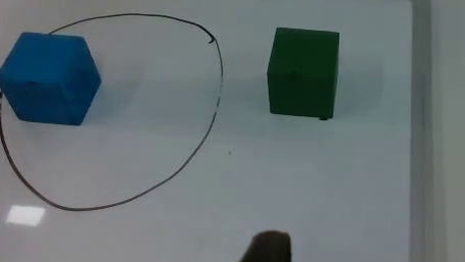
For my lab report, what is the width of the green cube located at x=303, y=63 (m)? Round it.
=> 0.05 m
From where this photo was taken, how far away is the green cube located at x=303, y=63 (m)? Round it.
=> 0.45 m
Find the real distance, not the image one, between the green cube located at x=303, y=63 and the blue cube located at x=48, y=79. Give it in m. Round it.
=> 0.18 m
